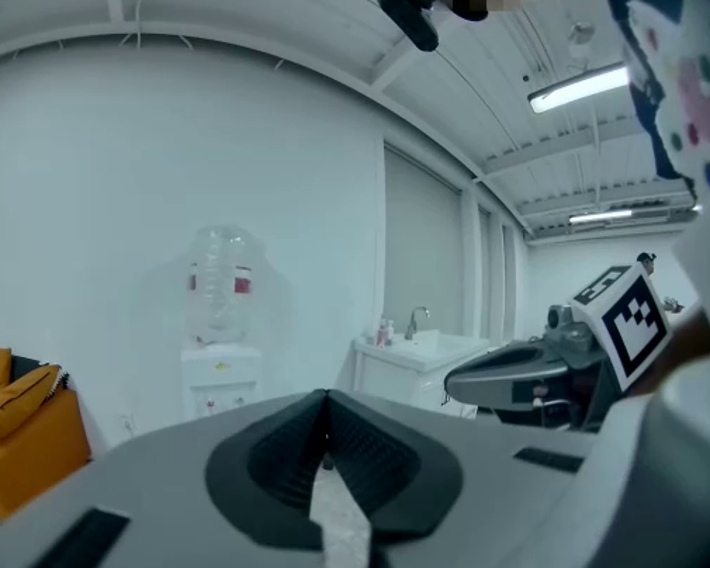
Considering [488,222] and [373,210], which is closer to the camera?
[373,210]

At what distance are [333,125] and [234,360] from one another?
1612 mm

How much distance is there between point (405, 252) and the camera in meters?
1.879

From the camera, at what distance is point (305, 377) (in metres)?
1.139

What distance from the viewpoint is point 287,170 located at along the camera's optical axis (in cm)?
111.4

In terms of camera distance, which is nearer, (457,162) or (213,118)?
(213,118)

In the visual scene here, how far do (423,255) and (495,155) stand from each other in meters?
1.807

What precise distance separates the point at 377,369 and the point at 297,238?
2.918ft

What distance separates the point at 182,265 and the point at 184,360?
49.3 cm

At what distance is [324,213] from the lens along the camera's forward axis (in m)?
1.252

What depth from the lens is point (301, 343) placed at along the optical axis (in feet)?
3.720

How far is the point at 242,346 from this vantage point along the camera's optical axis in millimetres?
734

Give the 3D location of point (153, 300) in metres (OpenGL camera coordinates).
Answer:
(-0.891, -0.073, -0.694)

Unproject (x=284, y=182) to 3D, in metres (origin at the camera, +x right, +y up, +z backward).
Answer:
(-0.390, 0.593, -1.103)

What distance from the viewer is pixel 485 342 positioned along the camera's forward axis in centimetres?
161.9

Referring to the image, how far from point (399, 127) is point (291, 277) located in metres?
1.815

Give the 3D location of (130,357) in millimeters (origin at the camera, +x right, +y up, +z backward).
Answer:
(-994, -341, -604)

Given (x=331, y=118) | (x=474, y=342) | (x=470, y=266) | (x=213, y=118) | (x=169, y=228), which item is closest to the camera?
(x=169, y=228)

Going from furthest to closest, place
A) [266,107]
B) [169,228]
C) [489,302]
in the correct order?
[489,302] > [266,107] > [169,228]

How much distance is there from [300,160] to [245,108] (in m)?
0.480

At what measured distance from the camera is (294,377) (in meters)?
1.098

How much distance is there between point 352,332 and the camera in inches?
52.89

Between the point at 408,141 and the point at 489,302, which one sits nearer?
the point at 408,141
